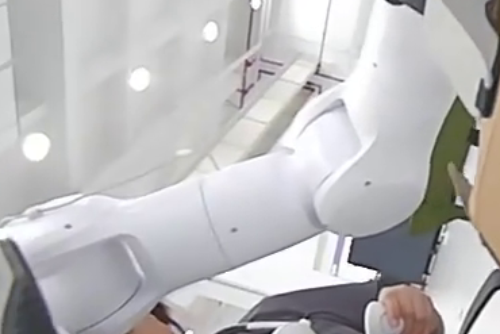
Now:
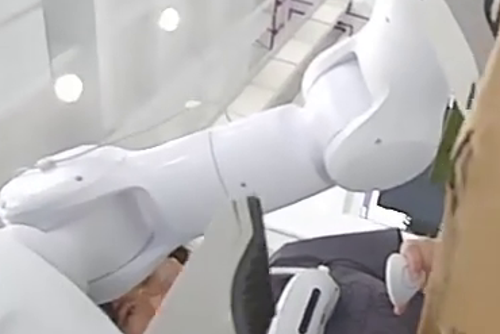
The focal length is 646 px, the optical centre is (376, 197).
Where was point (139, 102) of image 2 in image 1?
[108, 159]
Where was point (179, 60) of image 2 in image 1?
[148, 118]
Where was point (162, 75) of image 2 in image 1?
[132, 134]
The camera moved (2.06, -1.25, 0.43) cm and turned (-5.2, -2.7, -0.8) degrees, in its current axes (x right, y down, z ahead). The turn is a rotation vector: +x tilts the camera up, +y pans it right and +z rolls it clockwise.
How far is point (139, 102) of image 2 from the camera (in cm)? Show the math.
In image 1: (108, 159)
Lens distortion: small
With the camera's turn undone = (108, 159) rotated by (5.2, 2.7, 0.8) degrees = (142, 97)
Disparity in y = 97 - 102 = -5 px, too small to triangulate
Depth by eye ≈ 622.8 cm
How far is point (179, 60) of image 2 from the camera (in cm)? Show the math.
In image 1: (148, 118)
Lens distortion: small
With the camera's turn undone = (148, 118) rotated by (5.2, 2.7, 0.8) degrees = (180, 56)
Disparity in y = 56 - 60 = -4 px, too small to triangulate
Depth by eye ≈ 661.6 cm
